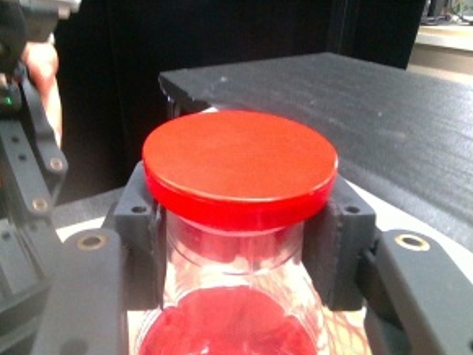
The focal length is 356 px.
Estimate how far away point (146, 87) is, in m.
1.25
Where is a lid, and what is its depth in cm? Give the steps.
Pixel: (240, 165)
Edge pixels: (146, 170), (336, 170)
Span in the image = 336 - 146 = 190 px
Physical span: about 4.0 cm
Distance = focal length * physical span / span in the image = 356 * 4.0 / 190 = 7.5 cm
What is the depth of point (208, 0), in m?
1.23
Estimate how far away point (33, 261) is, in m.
0.12
